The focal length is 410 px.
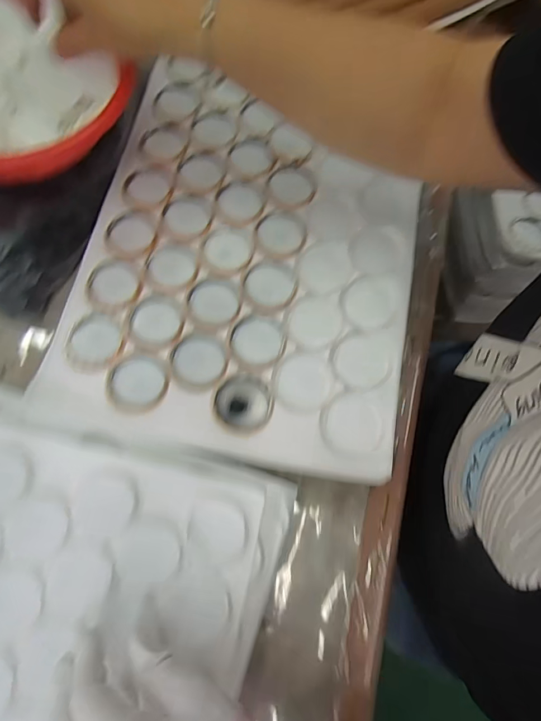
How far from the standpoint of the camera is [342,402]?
35.1 cm

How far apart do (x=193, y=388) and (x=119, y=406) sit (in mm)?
65

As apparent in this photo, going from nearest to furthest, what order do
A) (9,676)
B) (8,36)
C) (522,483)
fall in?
(522,483) < (9,676) < (8,36)

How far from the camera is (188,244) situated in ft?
1.29

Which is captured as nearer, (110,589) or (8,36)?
(110,589)

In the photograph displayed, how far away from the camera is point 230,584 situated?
31.9cm

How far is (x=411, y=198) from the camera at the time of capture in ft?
1.28

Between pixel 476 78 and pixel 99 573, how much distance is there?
436mm

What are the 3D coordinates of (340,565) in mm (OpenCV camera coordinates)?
(59, 174, 345)

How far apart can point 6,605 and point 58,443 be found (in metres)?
0.12

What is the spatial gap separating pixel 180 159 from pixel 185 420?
270mm

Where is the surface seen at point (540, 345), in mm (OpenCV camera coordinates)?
(158, -9, 238)

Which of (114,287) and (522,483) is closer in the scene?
(522,483)

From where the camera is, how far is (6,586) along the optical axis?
12.56 inches

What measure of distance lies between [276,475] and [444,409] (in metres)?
0.22

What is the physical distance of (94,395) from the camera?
0.35m

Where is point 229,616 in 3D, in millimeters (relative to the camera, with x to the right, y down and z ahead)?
(-31, 195, 310)

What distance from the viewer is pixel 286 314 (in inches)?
14.63

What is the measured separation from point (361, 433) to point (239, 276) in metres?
0.18

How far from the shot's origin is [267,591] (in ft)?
1.07

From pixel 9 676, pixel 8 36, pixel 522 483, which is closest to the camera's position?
pixel 522 483

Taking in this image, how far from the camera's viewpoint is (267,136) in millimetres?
432
